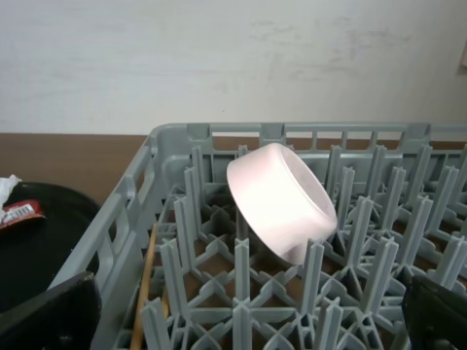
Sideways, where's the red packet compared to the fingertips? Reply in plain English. Probably 11.3in left.
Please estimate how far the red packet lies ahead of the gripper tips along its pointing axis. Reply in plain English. 10.6in from the fingertips.
